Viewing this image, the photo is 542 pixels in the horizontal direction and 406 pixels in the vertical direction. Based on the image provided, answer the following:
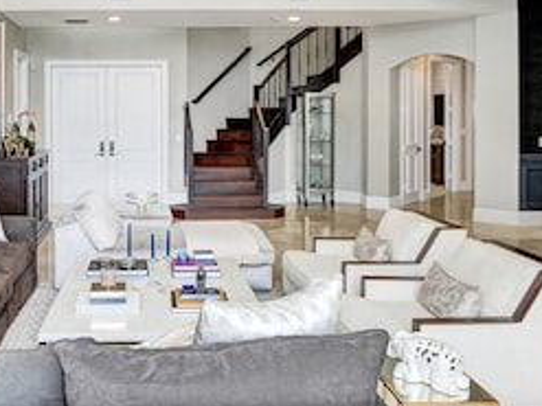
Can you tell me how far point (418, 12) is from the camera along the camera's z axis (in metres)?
8.57

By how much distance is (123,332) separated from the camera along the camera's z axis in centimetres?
354

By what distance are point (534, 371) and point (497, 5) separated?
6.54m

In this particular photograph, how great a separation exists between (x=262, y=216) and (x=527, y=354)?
6188 millimetres

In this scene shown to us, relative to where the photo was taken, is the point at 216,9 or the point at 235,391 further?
the point at 216,9

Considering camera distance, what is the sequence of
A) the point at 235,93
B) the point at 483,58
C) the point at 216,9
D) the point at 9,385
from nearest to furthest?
1. the point at 9,385
2. the point at 216,9
3. the point at 483,58
4. the point at 235,93

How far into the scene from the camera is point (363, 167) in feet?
36.9

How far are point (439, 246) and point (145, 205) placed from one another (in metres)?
3.20

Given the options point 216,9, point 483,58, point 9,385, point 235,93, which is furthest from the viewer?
point 235,93

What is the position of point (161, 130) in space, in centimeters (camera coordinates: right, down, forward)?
(-164, -108, 1035)

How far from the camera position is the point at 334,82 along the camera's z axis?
11199 mm

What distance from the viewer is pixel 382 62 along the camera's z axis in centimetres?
1061

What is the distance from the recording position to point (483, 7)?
9015 mm

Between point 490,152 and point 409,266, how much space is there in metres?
5.38

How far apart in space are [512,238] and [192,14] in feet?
14.7

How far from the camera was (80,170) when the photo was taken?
1018 centimetres

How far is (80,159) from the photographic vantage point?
10.2m

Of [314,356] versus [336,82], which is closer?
[314,356]

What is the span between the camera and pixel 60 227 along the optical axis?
220 inches

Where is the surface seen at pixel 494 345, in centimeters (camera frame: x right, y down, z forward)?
(99, 63, 363)

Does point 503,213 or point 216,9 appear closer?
point 216,9

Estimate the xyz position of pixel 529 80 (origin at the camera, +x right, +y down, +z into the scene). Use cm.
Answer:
(319, -160, 950)

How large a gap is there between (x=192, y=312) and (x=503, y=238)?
578cm
